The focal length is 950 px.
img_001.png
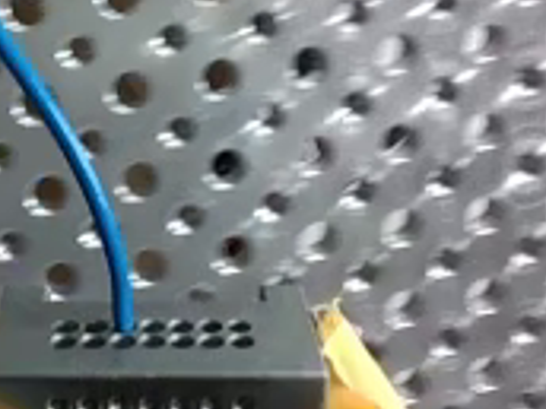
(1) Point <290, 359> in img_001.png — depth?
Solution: About 12.2 cm.
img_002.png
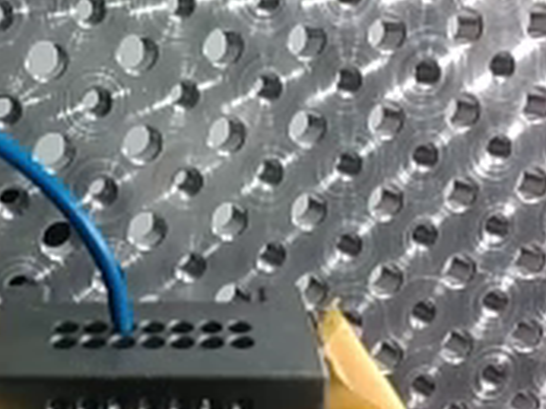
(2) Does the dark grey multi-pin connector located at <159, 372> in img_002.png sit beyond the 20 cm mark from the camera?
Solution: No.
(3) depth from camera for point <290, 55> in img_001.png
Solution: About 21.2 cm.
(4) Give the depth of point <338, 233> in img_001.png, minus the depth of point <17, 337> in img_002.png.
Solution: 10.1 cm.
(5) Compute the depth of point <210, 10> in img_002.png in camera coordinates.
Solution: About 21.1 cm.
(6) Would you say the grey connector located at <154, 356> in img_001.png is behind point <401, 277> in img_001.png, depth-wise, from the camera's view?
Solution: No.
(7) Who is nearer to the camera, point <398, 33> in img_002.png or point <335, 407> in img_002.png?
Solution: Point <335, 407> in img_002.png.
